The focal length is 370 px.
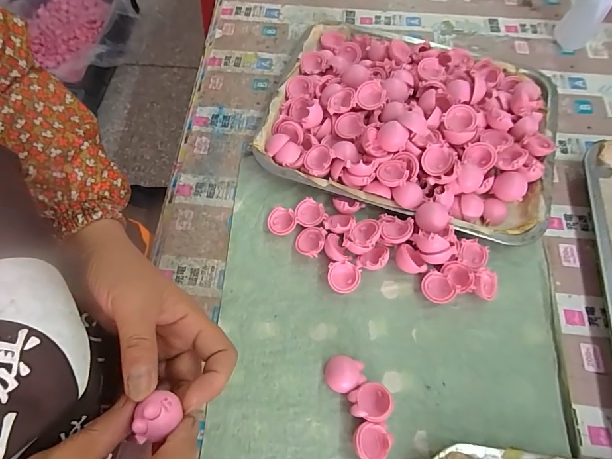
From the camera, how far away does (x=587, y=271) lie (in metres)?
0.375

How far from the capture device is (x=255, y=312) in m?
0.334

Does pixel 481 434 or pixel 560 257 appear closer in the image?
pixel 481 434

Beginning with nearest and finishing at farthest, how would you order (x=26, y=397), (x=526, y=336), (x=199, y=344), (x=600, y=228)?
1. (x=26, y=397)
2. (x=199, y=344)
3. (x=526, y=336)
4. (x=600, y=228)

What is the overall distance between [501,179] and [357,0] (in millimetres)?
336

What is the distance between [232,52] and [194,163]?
0.570 feet

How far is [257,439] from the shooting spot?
0.959ft

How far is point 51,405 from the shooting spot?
20.4cm

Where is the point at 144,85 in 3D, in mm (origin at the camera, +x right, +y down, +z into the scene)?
(-656, -579, 1449)

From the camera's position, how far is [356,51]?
0.463 meters

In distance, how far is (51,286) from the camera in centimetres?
21.0

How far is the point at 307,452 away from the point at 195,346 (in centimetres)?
12.8

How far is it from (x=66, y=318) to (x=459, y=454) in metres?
0.290

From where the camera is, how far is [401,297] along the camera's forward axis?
13.86 inches

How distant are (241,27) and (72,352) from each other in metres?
0.454

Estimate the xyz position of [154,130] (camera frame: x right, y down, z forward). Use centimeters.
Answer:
(-57.0, -37.0, 134.7)

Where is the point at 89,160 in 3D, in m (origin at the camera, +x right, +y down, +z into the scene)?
(-0.170, -0.054, 0.276)

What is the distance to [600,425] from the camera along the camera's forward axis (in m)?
0.318

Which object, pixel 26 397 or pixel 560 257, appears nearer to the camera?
pixel 26 397

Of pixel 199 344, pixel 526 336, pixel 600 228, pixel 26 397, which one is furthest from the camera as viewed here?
pixel 600 228

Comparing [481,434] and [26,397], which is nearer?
[26,397]

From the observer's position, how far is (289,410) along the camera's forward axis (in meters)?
0.303

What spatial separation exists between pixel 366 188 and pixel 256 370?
0.201 metres
